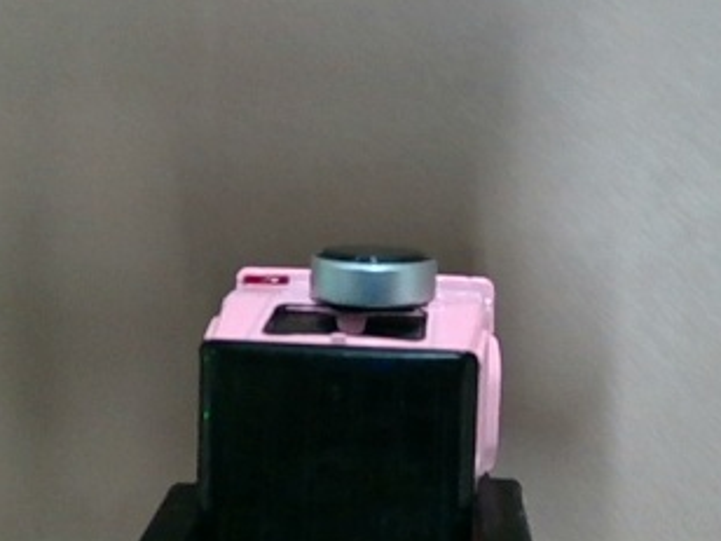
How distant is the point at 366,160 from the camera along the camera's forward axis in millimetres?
185

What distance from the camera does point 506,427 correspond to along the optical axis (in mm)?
189

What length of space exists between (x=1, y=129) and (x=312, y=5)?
71 millimetres

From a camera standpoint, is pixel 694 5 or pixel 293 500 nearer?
pixel 293 500

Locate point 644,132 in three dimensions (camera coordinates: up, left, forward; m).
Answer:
(0.028, -0.057, 0.177)

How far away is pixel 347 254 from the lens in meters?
0.15

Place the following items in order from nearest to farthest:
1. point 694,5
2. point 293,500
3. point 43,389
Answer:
point 293,500 → point 694,5 → point 43,389

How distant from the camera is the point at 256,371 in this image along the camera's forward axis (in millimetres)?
131

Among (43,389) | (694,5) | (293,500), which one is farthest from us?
(43,389)

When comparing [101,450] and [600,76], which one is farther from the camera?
[101,450]

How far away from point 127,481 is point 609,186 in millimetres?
119

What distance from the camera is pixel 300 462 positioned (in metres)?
0.13

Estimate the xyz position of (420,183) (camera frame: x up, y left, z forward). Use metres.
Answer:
(0.018, -0.012, 0.184)

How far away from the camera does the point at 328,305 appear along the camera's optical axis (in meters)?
0.14

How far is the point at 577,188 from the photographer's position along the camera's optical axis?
0.18m

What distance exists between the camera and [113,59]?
0.19 meters

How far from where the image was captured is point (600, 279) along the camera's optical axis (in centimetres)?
18.3

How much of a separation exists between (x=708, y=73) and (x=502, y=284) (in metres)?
0.06

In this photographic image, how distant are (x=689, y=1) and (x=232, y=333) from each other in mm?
111

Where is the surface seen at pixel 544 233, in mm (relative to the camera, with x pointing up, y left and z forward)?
(8, -37, 183)

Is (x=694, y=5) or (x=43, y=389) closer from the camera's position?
(x=694, y=5)

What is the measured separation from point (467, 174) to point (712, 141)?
49 mm

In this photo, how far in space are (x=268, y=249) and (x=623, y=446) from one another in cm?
8.3
